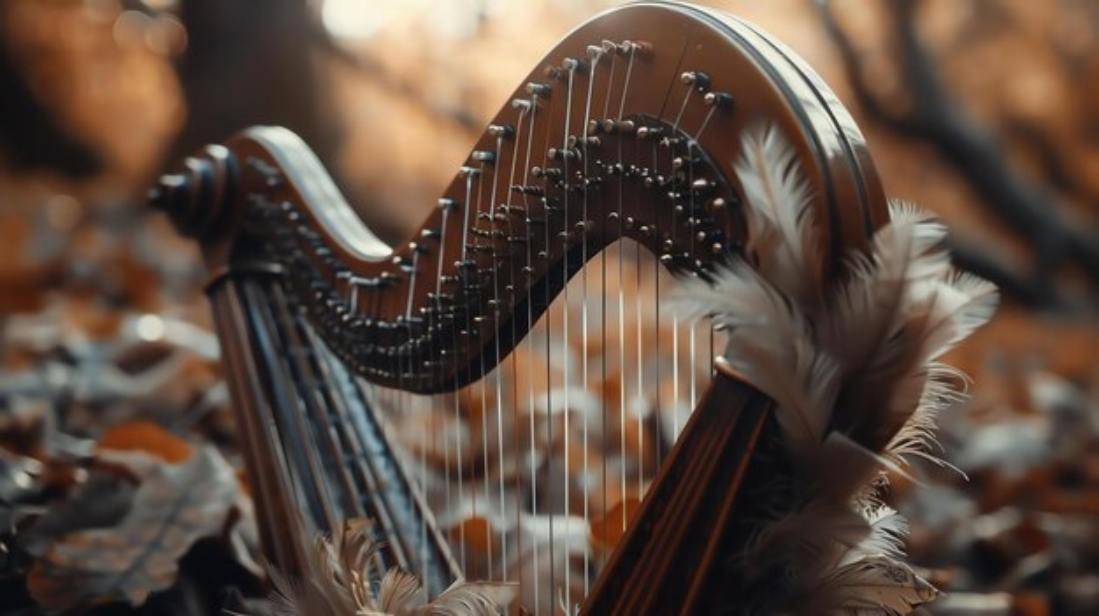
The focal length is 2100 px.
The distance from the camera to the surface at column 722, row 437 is 1.14 m.
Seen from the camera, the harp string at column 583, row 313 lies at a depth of 1.34 m.
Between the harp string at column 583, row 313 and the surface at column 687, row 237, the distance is 0.17 m.
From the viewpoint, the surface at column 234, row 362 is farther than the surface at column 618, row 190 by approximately 0.60 m.
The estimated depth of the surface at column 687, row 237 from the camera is 1.19 m.
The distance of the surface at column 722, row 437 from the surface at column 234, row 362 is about 0.80 m.
